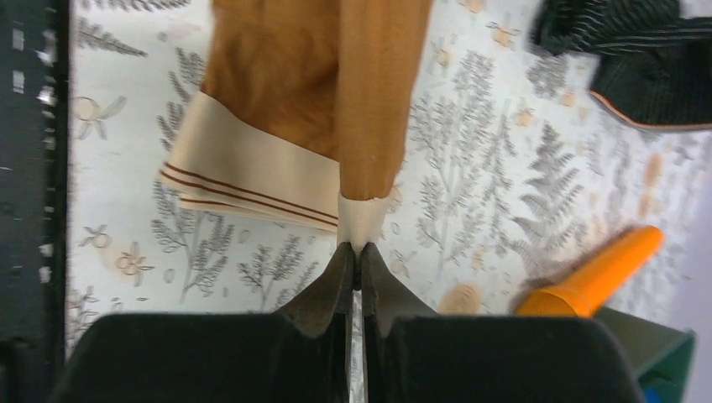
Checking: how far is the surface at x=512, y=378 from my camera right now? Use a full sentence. The surface at x=512, y=378 appears at a camera distance of 3.0 centimetres.
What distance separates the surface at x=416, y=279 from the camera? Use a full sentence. The surface at x=416, y=279 is at a depth of 24.6 centimetres.
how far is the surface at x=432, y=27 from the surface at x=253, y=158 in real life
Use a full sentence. The distance separating the surface at x=253, y=158 and the surface at x=432, y=27 is roughly 13.1 centimetres.
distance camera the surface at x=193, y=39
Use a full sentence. By my estimate, the surface at x=193, y=39 is 15.0 centimetres from the camera.
